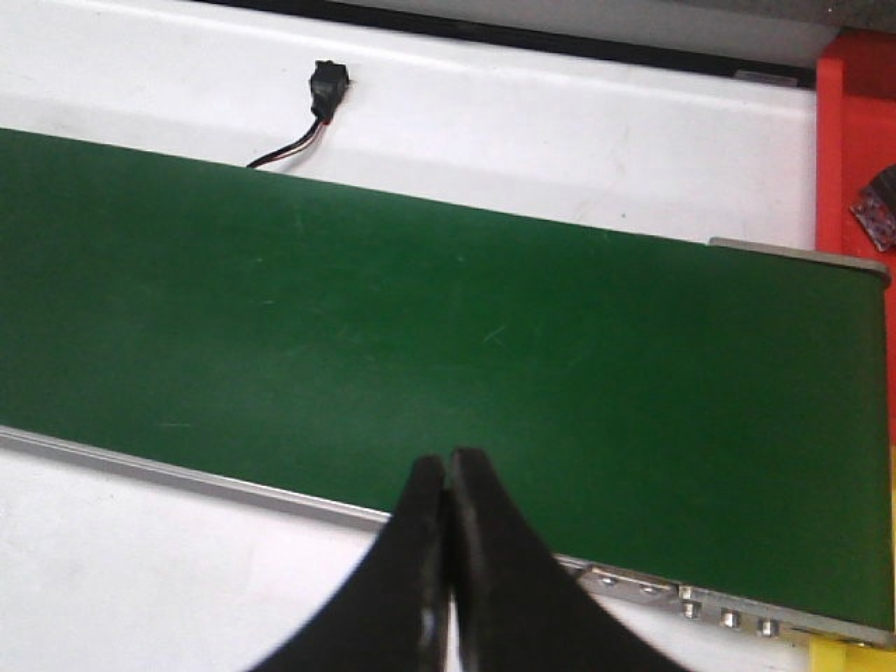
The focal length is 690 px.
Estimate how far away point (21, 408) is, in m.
0.297
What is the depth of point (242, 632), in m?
0.319
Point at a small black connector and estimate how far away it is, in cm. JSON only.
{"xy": [328, 83], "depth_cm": 44.0}
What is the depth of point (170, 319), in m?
0.312
